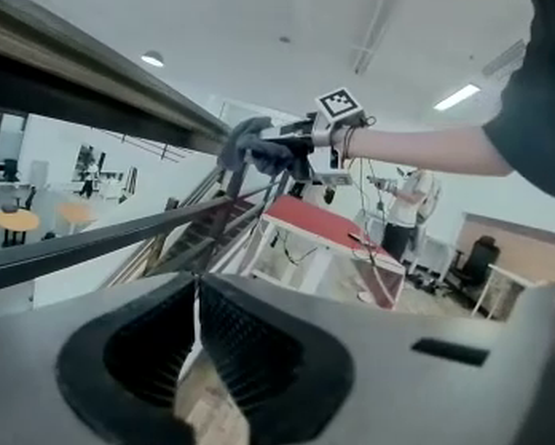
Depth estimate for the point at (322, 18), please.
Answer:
The camera is 134.2 in from the point at (322, 18).
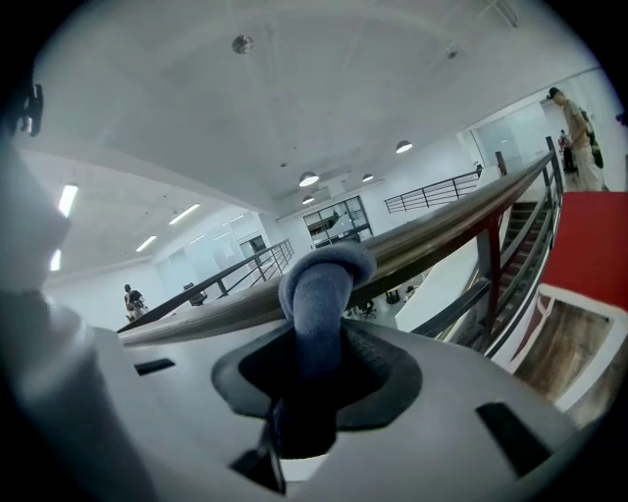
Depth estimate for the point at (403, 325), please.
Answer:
The camera is 80.8 in from the point at (403, 325).
